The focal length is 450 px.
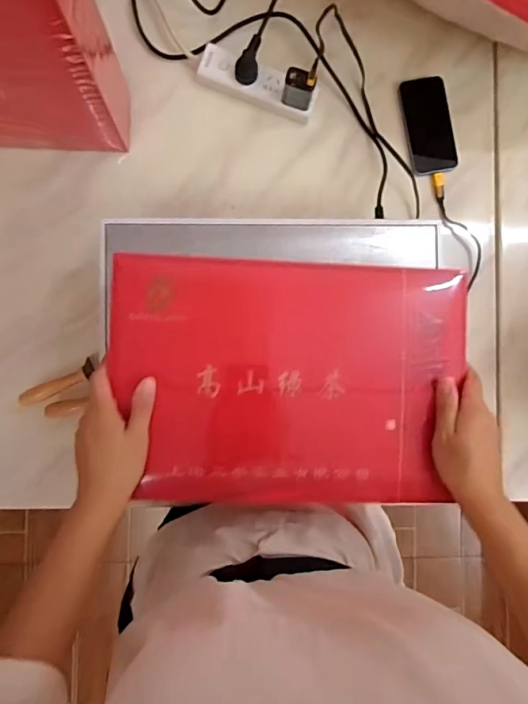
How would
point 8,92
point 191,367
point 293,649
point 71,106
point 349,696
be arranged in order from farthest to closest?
point 71,106, point 8,92, point 191,367, point 293,649, point 349,696

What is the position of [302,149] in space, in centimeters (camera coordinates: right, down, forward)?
(5.9, -31.0, 68.9)

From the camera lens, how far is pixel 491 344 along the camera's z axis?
70.0 centimetres

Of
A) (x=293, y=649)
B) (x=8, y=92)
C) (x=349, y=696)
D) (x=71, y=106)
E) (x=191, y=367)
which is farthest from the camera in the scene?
(x=71, y=106)

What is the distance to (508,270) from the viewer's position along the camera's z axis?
2.305ft

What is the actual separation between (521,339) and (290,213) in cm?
40.7

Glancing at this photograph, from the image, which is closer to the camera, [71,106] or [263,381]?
[263,381]

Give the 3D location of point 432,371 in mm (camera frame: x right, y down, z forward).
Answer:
(173, 20, 461)

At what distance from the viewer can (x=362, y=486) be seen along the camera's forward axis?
1.478 feet

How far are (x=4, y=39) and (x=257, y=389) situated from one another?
51.8 centimetres

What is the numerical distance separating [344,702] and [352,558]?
0.775 feet

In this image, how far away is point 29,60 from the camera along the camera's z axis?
1.880ft

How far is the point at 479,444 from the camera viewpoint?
0.42 meters

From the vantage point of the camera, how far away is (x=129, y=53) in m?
0.67

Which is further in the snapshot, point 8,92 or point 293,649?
point 8,92

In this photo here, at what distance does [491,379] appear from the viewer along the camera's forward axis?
0.70 m

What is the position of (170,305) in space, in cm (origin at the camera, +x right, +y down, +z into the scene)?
(-9.3, -4.6, 44.9)

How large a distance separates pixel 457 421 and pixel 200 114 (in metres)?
0.56

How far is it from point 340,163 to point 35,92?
1.441 ft

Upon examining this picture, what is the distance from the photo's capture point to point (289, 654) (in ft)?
0.88

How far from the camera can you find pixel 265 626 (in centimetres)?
29.2

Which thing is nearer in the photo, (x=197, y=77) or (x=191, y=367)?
(x=191, y=367)

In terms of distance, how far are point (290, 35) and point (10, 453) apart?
740mm
